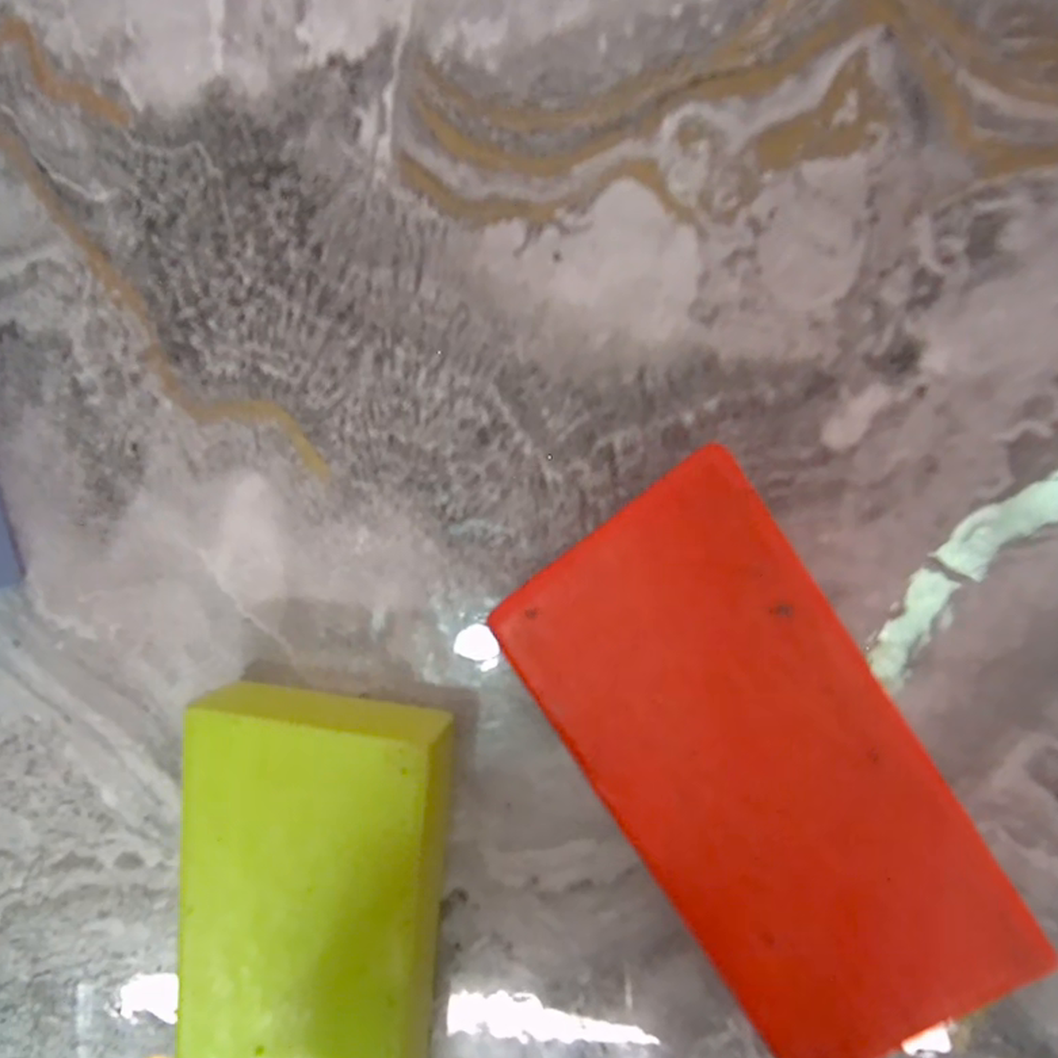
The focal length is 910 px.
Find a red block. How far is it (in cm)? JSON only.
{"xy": [766, 772], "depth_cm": 9.4}
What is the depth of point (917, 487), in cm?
9.9
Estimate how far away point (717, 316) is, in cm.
10.0
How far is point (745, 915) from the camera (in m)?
0.097
